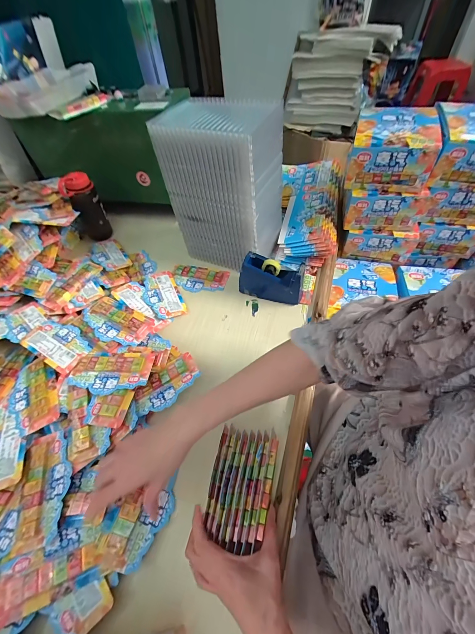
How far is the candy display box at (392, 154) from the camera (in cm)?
57.2
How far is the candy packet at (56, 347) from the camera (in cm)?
52.3
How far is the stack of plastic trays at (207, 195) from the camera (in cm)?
58.4
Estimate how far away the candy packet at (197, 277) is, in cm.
65.7
